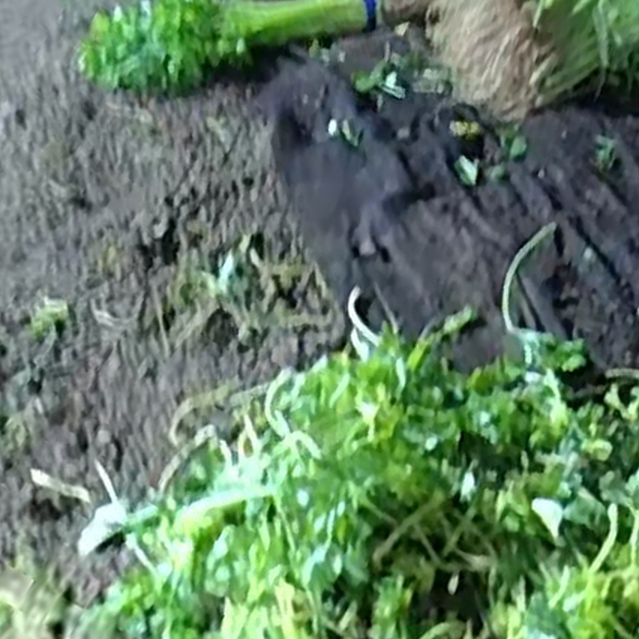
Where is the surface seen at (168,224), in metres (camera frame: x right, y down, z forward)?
(-0.180, -0.116, 1.220)

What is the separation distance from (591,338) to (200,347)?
407mm

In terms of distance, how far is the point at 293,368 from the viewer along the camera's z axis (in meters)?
1.035

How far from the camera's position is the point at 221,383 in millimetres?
1033

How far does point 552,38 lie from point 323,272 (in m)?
0.468

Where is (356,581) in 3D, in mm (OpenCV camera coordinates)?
(30, 202, 801)

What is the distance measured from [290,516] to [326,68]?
80.4 centimetres

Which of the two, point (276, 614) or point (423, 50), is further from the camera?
point (423, 50)

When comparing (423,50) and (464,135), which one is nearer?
(464,135)

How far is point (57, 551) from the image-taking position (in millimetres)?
926

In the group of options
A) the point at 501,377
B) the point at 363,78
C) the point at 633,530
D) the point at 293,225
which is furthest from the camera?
the point at 363,78

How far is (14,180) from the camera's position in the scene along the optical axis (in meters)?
1.357

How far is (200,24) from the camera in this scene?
1.553m

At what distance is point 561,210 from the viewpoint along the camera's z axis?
3.699 feet

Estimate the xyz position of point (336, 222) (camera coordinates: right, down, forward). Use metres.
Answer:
(0.021, -0.115, 1.184)

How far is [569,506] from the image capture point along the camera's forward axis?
0.828m

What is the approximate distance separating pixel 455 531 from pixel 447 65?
2.685ft

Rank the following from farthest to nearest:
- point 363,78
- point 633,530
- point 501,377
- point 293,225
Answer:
point 363,78 → point 293,225 → point 501,377 → point 633,530

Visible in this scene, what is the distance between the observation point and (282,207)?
1215mm

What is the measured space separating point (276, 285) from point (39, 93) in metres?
0.621

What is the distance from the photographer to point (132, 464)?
0.978m

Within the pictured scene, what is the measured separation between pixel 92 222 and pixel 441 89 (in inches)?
19.84
